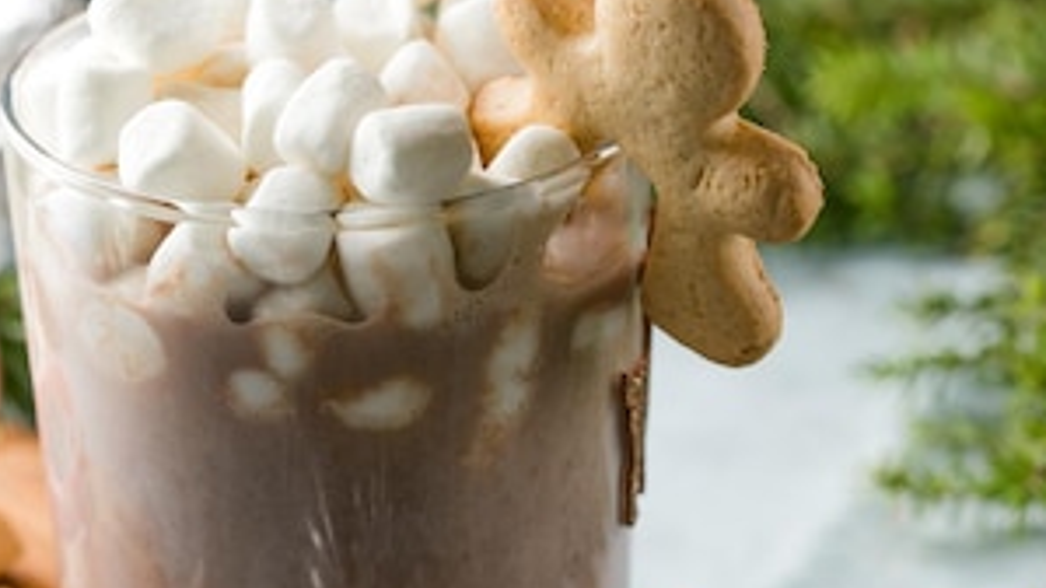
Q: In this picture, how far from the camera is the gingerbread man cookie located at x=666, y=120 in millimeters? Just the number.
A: 554
